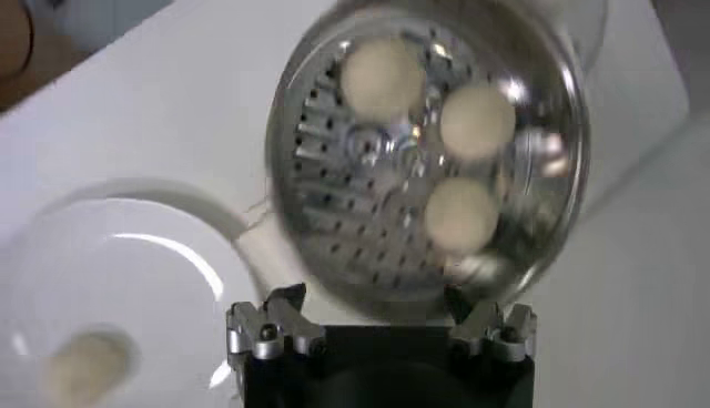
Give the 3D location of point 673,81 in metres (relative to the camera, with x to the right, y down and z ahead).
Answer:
(0.554, -0.218, 0.634)

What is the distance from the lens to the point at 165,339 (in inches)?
18.32

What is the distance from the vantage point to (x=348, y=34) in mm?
330

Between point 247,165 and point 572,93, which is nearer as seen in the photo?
point 572,93

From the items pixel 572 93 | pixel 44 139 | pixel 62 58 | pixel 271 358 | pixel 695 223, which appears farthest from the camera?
pixel 62 58

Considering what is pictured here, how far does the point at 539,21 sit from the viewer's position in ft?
1.017

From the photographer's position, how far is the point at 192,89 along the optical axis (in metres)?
0.442

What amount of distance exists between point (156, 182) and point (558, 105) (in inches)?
17.98

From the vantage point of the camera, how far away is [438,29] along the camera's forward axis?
35.7cm

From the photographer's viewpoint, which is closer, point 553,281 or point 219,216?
point 219,216

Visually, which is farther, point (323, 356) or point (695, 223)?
point (695, 223)

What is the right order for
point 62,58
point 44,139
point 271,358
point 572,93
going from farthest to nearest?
point 62,58, point 44,139, point 572,93, point 271,358

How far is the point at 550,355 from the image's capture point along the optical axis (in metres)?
0.524

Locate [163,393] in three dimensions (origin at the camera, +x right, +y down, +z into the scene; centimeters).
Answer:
(-25.6, 24.6, 47.2)

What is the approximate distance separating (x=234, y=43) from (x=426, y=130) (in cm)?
26.7

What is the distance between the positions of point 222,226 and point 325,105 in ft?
0.752

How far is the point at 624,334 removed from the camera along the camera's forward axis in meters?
0.534

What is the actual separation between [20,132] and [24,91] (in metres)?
0.715

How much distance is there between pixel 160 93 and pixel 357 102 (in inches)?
10.55

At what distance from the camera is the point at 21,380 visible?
0.420 m

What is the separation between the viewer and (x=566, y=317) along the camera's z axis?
52.6 centimetres

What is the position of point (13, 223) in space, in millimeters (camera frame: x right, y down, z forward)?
(-394, 20, 411)

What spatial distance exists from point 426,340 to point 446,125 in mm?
250
